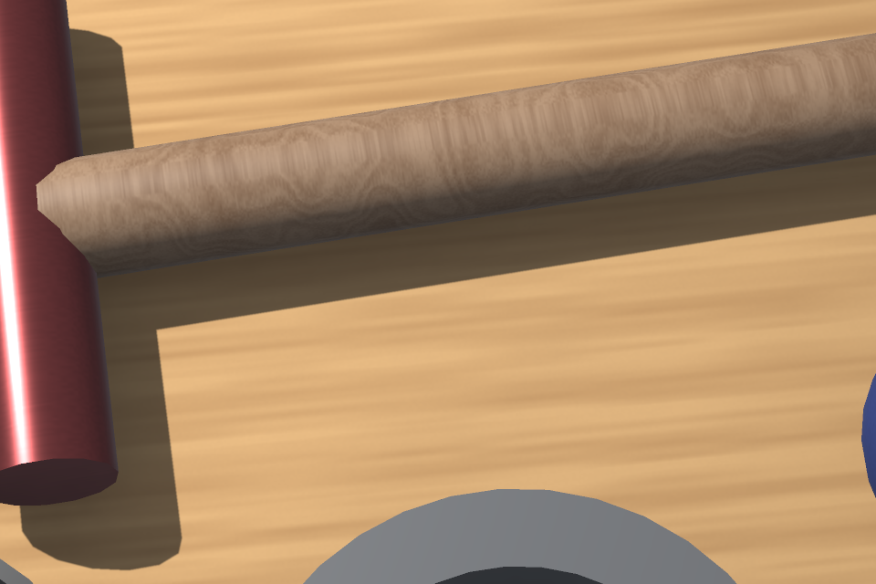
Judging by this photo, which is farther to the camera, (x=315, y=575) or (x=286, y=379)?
(x=286, y=379)

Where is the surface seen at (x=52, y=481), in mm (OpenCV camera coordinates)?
(-74, 37, 388)

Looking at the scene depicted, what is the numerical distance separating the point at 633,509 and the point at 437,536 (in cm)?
4.7

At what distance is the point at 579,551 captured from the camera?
0.37 m

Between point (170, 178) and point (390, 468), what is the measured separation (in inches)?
2.86

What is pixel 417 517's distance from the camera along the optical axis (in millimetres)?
373

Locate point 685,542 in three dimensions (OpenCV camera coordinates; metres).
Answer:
(0.046, 0.046, 0.371)

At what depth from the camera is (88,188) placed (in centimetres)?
39.9

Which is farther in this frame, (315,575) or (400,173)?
(400,173)

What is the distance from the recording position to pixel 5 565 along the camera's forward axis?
1.204 feet

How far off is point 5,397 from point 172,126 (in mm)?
80

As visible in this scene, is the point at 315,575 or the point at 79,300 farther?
the point at 79,300

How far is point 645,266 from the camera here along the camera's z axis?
0.42 meters

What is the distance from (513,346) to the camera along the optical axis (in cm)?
41.2

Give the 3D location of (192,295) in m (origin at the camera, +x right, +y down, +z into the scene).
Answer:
(-0.051, 0.001, 0.418)

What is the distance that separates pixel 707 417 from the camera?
0.41 meters

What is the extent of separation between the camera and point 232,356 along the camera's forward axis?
412mm

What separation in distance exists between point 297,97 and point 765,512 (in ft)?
0.44

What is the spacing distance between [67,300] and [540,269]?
9.7 cm

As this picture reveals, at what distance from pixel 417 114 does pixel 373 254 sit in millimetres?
33

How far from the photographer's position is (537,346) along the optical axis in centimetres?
41.2
